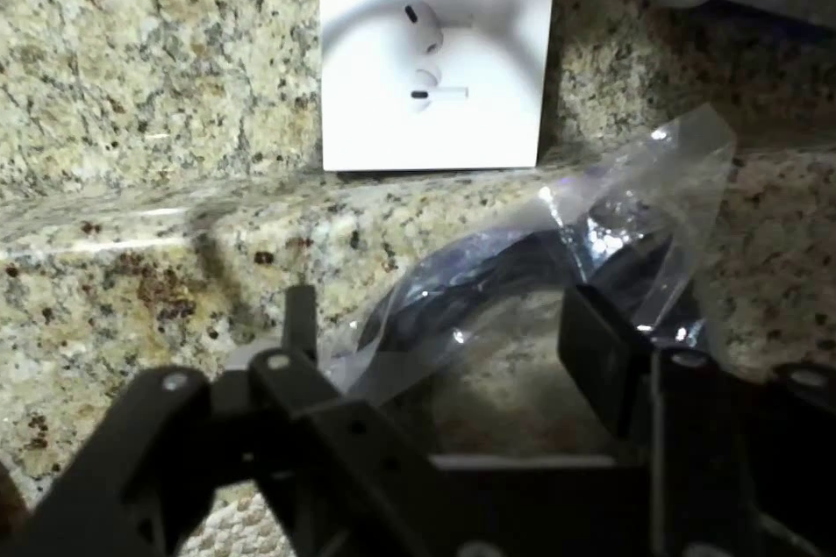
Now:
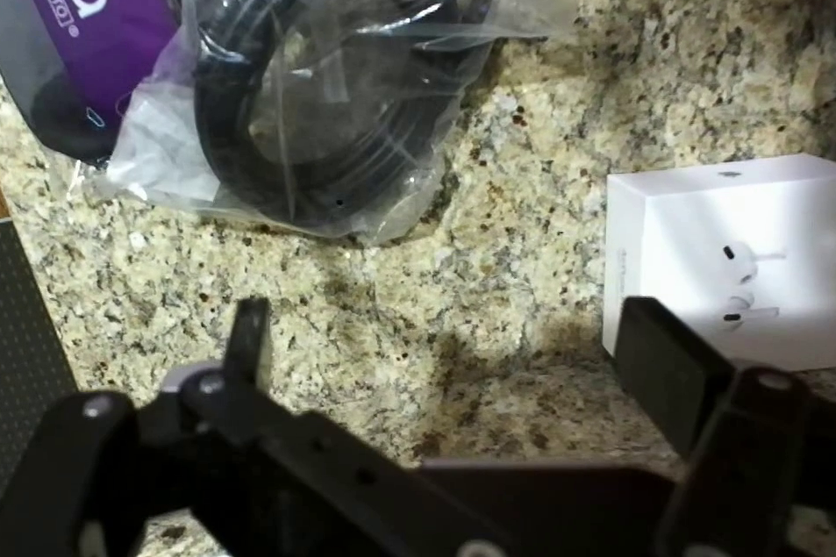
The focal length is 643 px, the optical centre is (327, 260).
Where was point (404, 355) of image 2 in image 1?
[114, 144]
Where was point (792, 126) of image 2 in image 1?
out of view
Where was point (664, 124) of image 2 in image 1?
out of view
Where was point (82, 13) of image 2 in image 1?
out of view
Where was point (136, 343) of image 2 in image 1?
out of view
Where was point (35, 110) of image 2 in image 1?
out of view
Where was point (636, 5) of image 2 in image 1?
out of view
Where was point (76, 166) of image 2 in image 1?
out of view
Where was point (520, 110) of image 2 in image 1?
out of view
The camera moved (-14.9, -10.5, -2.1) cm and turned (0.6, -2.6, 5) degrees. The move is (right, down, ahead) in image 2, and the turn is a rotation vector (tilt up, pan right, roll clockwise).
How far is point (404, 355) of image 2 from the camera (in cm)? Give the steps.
Match in image 1: (114, 144)
Lens distortion: small
Corrected for the turn = (114, 144) rotated by (-0.6, 2.6, -5) degrees = (137, 170)
Parallax in x = 137 − 404 = -267 px
Pixels from centre = 137 − 327 = -190 px
Depth = (focal length × move right − pixels from centre × move ahead) ÷ parallax = (643 × (-14.9) − (-190) × (-2.1)) ÷ (-267) = (-9580.7 − 399) ÷ (-267) = -9979.7 ÷ (-267) = 37.4 cm
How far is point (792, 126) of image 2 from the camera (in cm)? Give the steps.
Match in image 1: out of view, so can't triangulate
Depth by eye ≈ 32.8 cm
